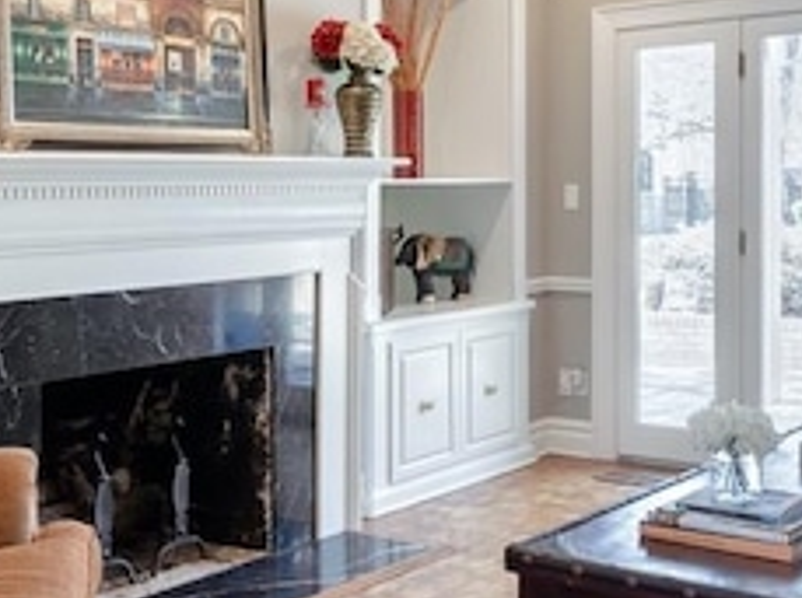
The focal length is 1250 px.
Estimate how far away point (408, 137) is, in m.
5.33
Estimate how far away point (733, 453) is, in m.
2.33
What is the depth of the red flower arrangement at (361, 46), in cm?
444.1
